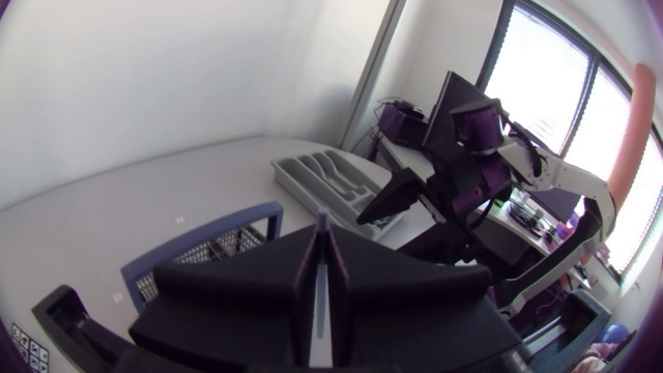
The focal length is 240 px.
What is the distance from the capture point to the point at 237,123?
32.08 inches

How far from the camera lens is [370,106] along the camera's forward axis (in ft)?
4.93

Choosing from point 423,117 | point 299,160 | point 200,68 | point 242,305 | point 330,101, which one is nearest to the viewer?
point 242,305

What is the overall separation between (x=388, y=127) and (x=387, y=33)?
2.267 ft

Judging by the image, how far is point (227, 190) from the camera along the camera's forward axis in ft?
1.92

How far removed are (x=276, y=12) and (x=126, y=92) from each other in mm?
532

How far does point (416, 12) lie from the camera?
5.066 feet

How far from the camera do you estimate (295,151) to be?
2.933 feet

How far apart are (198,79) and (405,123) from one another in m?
1.14

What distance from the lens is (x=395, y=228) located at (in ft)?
2.21

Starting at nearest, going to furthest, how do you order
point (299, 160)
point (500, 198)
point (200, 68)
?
point (500, 198), point (200, 68), point (299, 160)

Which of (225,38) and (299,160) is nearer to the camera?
(225,38)

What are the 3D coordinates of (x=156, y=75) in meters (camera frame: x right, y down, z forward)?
(-0.436, -0.249, 0.474)

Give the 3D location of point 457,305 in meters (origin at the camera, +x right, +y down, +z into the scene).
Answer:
(0.029, 0.029, 0.038)

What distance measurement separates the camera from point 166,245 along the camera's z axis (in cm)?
17.3

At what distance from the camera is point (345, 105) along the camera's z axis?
4.512ft

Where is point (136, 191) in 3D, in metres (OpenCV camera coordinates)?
(-0.462, 0.055, 0.451)

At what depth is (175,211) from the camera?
0.46 metres

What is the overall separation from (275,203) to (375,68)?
0.81 m

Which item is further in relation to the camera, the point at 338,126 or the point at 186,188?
the point at 338,126

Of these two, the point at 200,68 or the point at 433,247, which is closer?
the point at 433,247

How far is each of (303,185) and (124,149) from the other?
0.56 m

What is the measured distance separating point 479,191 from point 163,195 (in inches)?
24.61
